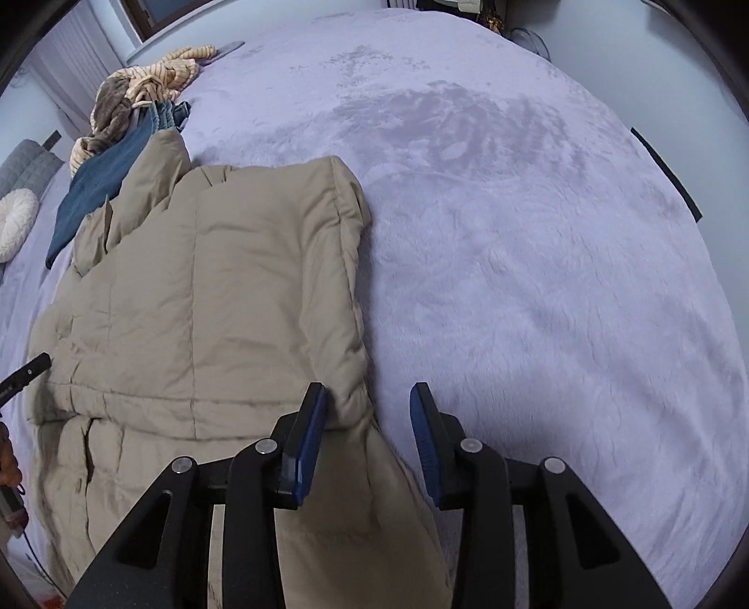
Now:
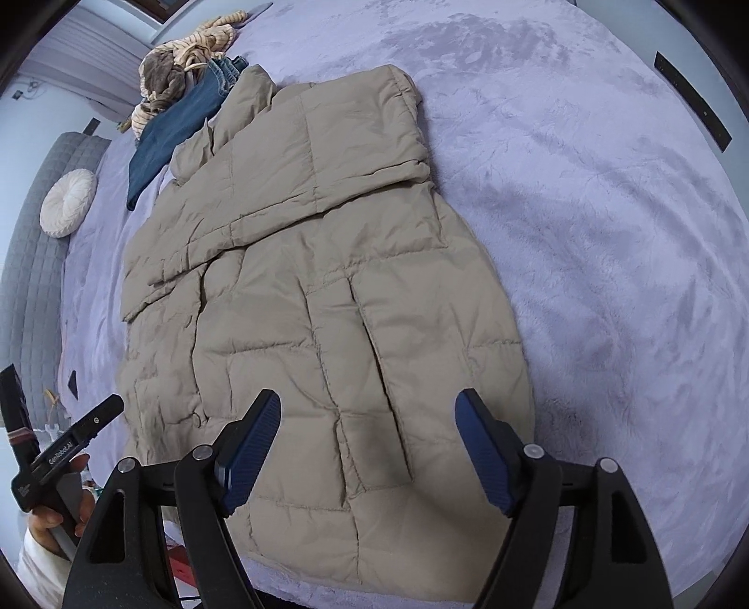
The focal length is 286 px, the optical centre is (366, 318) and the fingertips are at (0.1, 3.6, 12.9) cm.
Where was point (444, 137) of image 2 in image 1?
[396, 303]
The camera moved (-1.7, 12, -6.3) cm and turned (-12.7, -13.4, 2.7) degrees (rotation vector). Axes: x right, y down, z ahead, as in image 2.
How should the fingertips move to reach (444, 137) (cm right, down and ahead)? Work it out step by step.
In image 1: (396, 303)
Lens distortion: too large to triangulate
Depth ≈ 21.3 cm
Right of the camera ≈ 7.0 cm
Down from the camera ≈ -16.3 cm
From the fingertips = (right, down, depth) - fingertips = (7.0, -16.3, 21.3) - (0.1, 3.6, 12.9) = (6.9, -19.9, 8.4) cm
Between the fingers? no
